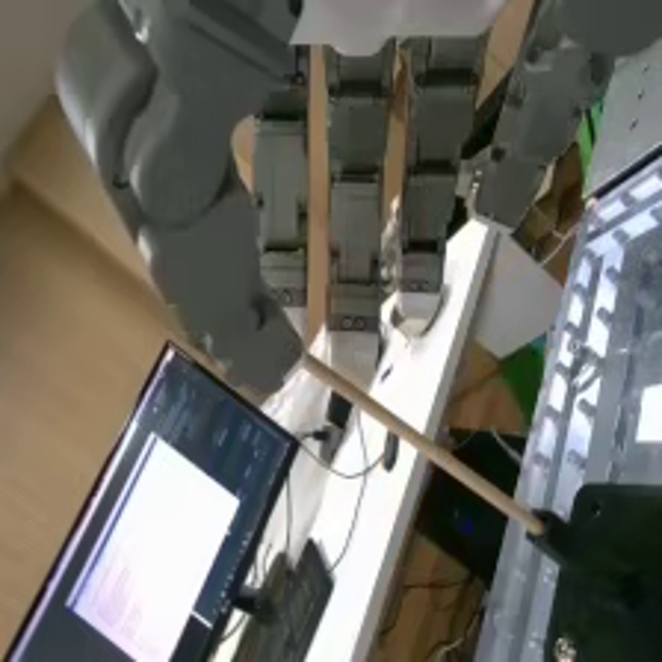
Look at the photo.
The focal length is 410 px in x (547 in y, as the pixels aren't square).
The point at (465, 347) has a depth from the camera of 616 millimetres.
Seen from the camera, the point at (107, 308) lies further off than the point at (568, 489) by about 2162 millimetres.
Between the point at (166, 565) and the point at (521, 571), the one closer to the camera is the point at (521, 571).
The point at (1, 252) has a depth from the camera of 2270 millimetres.
